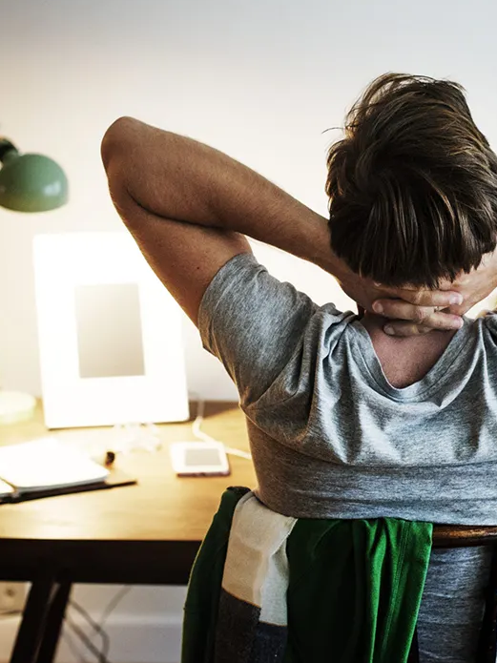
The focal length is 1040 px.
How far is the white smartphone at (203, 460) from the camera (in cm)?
185.9
